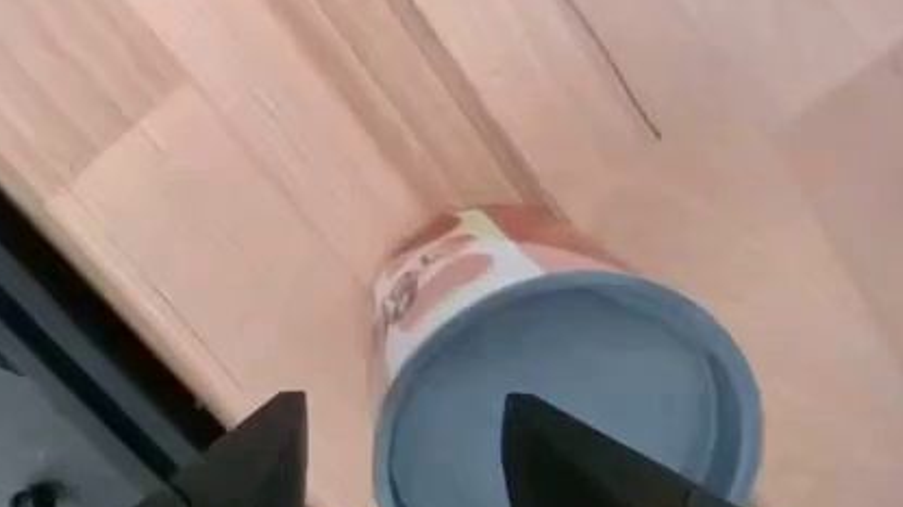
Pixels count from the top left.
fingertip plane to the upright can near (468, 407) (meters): 0.008
